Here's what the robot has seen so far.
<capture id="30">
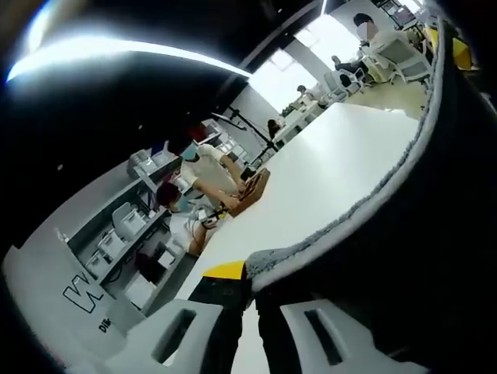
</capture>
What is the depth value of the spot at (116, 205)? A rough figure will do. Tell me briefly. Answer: About 6 feet.
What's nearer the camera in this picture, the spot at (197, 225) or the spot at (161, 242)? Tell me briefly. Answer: Going with the spot at (197, 225).
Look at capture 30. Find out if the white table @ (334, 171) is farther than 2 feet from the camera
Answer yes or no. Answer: No
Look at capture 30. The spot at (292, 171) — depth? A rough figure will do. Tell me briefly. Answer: 3 feet.
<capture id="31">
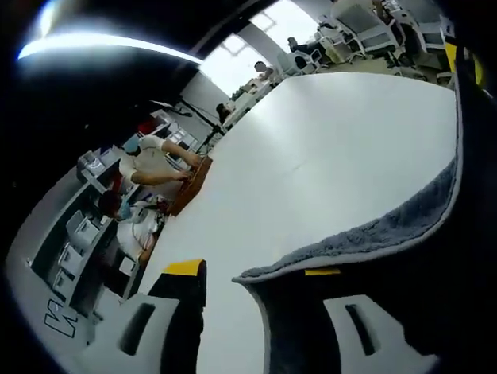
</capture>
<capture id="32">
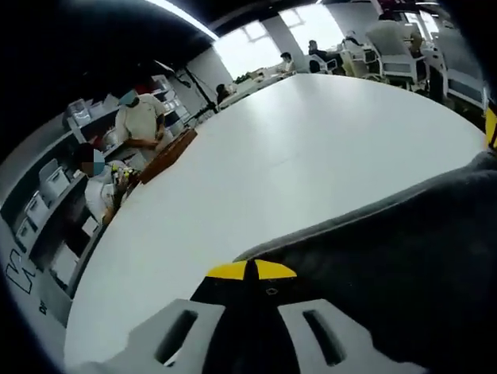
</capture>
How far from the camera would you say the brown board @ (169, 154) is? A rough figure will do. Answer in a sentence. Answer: That's 2 feet.
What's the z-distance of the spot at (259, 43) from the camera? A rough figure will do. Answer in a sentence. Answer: It's 12 feet away.
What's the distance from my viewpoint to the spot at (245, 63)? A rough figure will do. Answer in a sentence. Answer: It's 13 feet away.
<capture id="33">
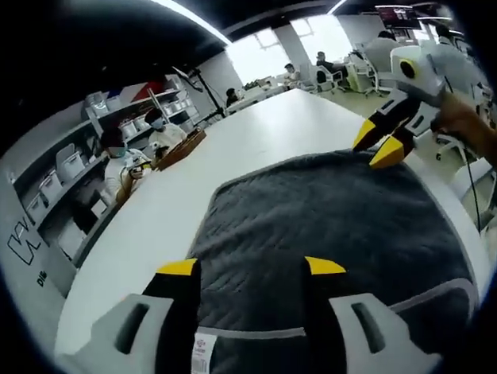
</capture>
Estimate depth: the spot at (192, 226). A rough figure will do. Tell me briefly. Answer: Roughly 1 foot.
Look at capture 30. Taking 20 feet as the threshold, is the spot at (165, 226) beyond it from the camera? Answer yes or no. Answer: No
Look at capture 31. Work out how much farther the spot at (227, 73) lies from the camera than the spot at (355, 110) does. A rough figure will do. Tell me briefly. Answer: Looks like 13 feet.
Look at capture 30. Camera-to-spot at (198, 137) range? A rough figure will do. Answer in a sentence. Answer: It's roughly 15 feet from the lens.
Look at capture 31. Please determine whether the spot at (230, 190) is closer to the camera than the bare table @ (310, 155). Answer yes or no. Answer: No
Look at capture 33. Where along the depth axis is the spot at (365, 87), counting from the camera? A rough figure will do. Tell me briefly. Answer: 8 feet, roughly.
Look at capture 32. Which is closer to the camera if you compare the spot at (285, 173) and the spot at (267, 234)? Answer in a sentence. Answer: Pretty sure it's the spot at (267, 234).
